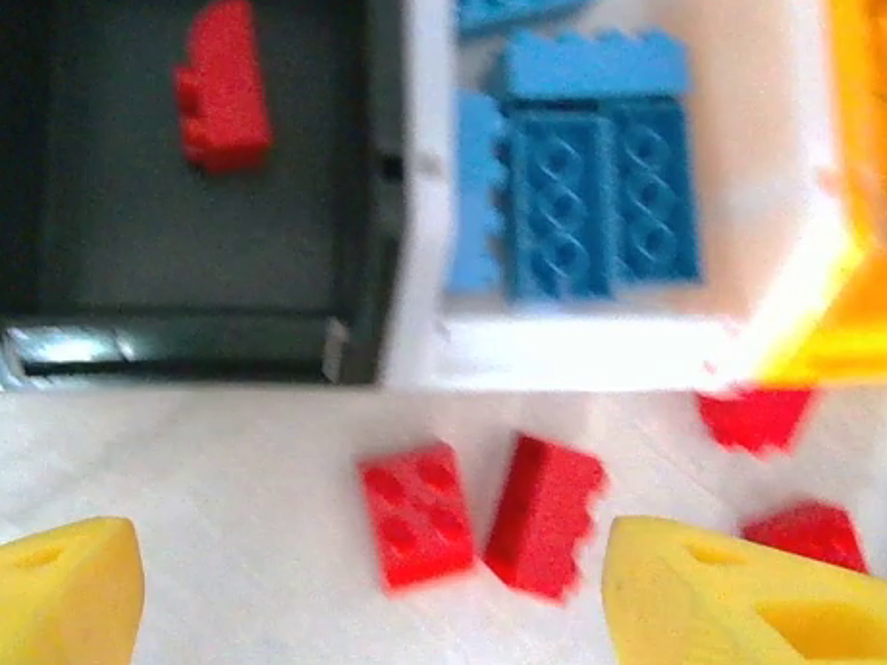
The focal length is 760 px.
[request] If the arm was aimed at the red studded plastic brick at (413, 498) but stopped at the curved glossy red plastic brick at (220, 99), on which side of its target did it miss, right or left?
[reply] left
[request] To back off from the curved glossy red plastic brick at (220, 99), should the gripper head left or right in the camera's view?
[reply] right
